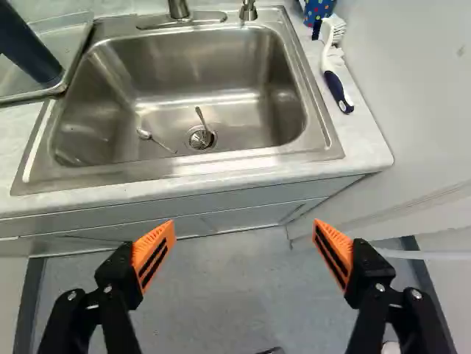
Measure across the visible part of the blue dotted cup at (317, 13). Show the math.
Real size ≈ 7.0 cm
Edges: (304, 13), (331, 13)
Size in pixels = 331 - 304 = 27 px
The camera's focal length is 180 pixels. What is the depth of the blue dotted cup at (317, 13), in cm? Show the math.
Depth = focal length · real size / size in pixels = 180 · 7.0 / 27 = 46.7 cm
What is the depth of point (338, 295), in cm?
101.4
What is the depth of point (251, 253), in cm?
109.3
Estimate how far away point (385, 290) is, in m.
0.10
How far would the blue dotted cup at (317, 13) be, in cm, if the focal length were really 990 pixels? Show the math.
Depth = focal length · real size / size in pixels = 990 · 7.0 / 27 = 256.7 cm
